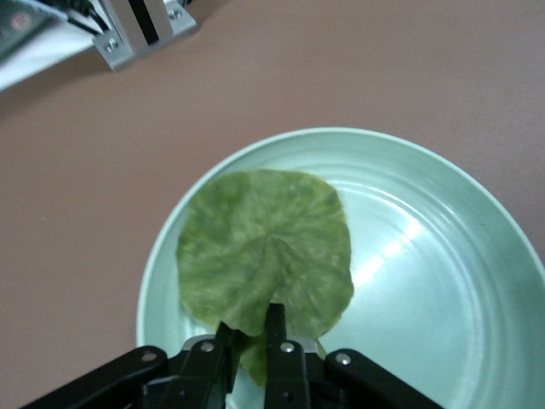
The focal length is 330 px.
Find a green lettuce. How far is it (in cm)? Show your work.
Pixel: (264, 240)
Opposite edges: (202, 187), (332, 325)
Size in pixels = √((332 − 202)² + (325 − 187)²) = 190 px
Actual size ≈ 10.0 cm
Distance from the camera = focal length × actual size ÷ size in pixels = 330 × 10.0 ÷ 190 = 17.4 cm
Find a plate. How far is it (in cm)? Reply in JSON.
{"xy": [445, 310], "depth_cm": 17.4}
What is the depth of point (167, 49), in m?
0.272
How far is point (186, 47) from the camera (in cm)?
27.2
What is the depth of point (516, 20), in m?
0.268
